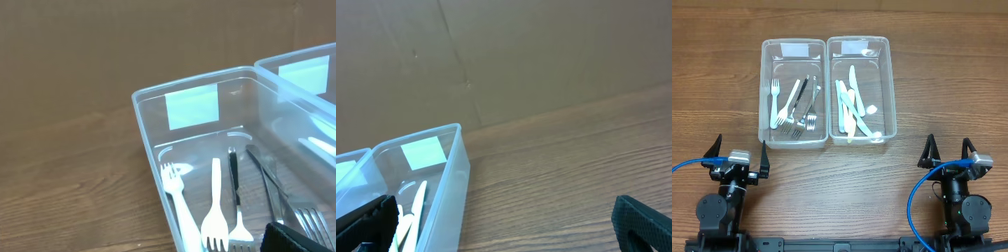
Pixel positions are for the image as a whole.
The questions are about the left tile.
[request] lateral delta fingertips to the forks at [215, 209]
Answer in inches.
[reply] 3.7 in to the right
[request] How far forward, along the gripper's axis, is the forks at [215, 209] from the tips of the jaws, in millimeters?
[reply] roughly 163 mm
